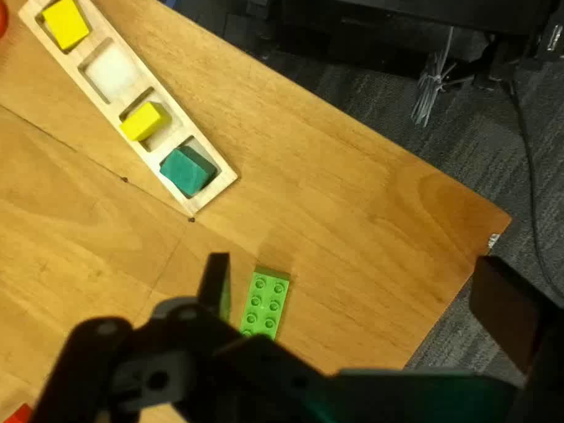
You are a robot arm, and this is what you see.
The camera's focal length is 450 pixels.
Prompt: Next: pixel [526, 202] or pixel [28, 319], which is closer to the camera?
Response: Pixel [28, 319].

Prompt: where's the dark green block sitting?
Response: It's in the end slot of the pale wooden tray, tilted rather than lying flat.

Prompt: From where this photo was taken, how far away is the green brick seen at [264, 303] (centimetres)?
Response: 38.1 centimeters.

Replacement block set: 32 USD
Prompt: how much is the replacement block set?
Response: 32 USD

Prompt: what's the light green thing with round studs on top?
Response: It's a toy building brick, the studded interlocking kind.

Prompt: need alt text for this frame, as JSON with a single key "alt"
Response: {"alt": "Wrist camera view of a wooden table with colored toy blocks, a slotted wooden tray and dark gripper parts in the foreground"}

